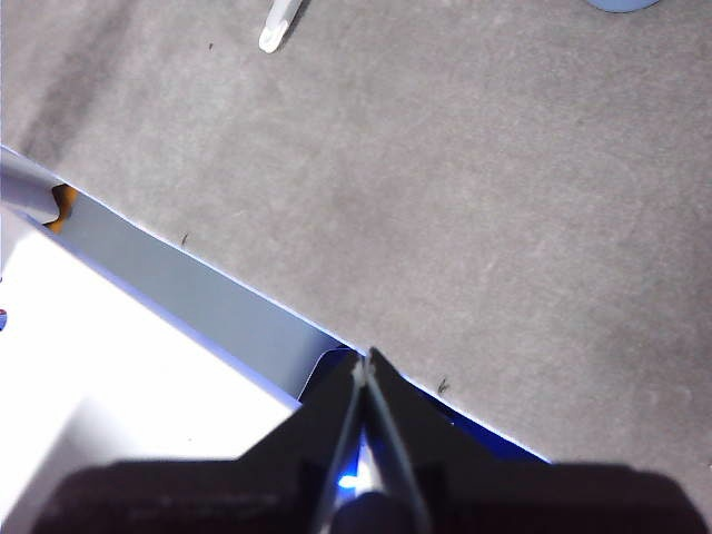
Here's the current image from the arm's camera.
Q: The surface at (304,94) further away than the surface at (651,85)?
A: Yep.
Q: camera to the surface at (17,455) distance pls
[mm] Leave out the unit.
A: 406
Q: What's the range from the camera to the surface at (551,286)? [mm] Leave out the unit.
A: 268
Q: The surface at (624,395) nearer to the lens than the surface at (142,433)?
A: Yep.
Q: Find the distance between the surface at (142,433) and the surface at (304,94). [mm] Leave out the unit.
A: 267
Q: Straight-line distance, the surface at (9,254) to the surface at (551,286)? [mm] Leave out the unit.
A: 463
